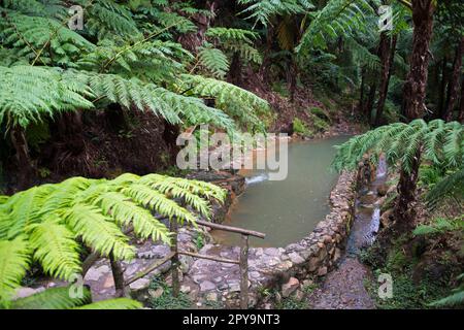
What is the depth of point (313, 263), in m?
3.945
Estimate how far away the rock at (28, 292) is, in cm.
207.2
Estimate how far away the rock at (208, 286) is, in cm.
325.3
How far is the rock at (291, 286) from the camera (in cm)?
359.8
